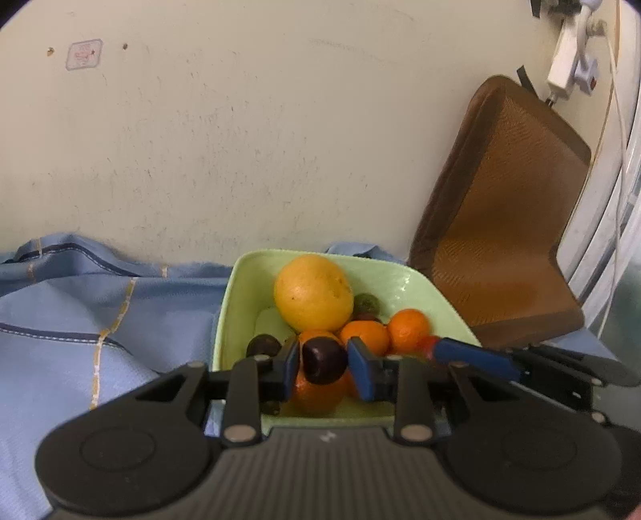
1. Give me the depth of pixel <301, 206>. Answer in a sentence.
Along the camera's viewing axis, pixel <301, 206> is 27.5 cm out.
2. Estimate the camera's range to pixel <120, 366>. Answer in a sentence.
The estimated depth of pixel <120, 366> from the camera is 15.8 cm.
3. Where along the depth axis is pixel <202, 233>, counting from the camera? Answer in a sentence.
In camera coordinates, pixel <202, 233> has a depth of 25.9 cm.
